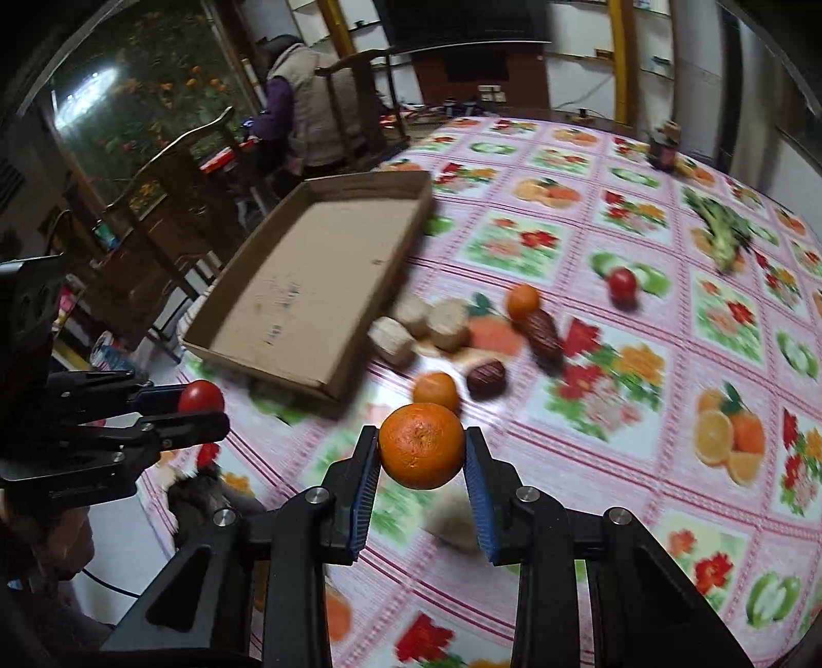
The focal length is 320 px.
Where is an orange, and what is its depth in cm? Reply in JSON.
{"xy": [421, 439], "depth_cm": 10.8}
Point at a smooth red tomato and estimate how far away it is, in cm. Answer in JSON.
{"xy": [620, 279], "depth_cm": 22.2}
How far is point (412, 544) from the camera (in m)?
0.176
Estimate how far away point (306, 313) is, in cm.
30.3
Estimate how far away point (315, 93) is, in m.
0.885
